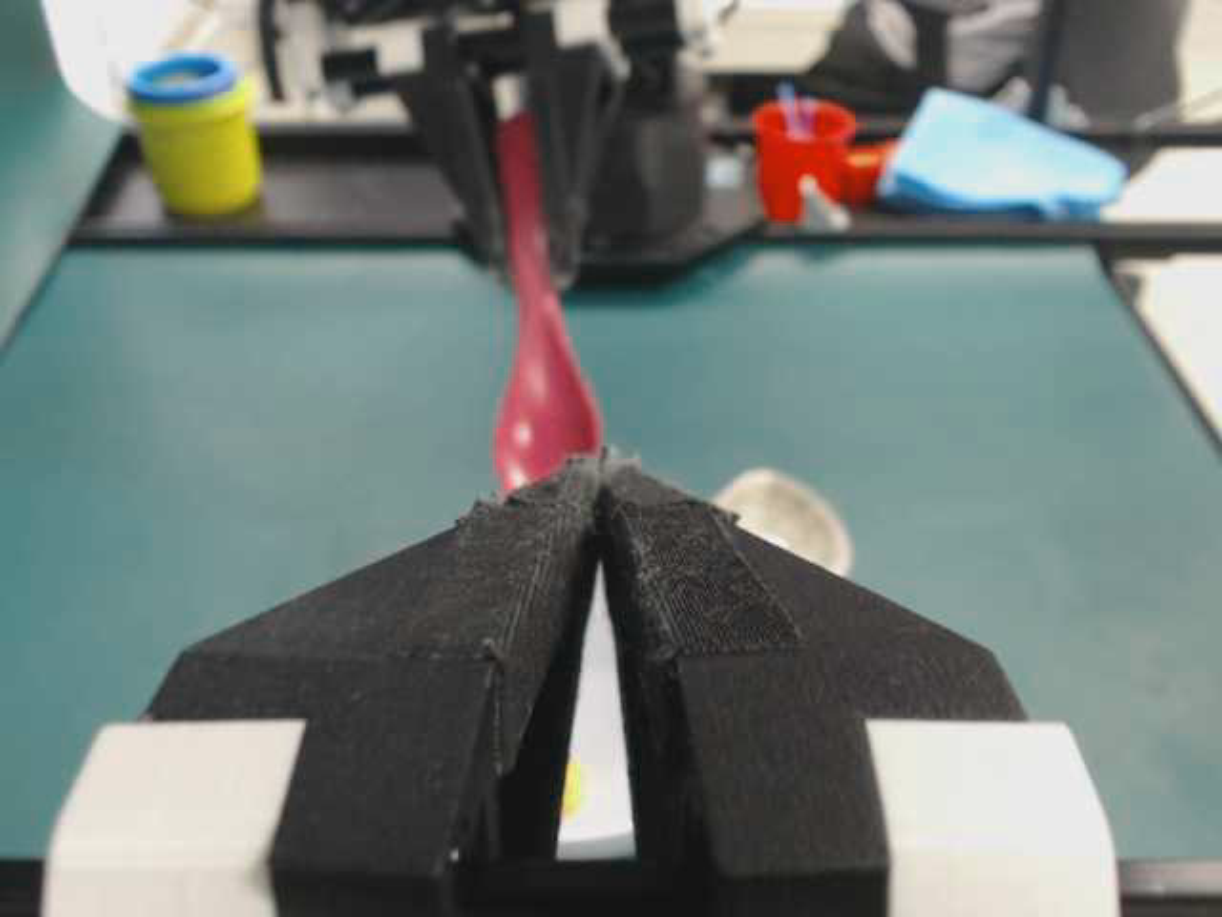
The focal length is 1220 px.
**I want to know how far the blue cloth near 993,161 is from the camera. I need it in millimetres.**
858mm

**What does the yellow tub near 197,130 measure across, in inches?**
2.9in

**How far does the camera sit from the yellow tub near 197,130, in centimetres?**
77.8cm

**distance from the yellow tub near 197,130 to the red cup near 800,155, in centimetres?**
39.3cm

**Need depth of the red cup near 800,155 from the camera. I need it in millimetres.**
806mm

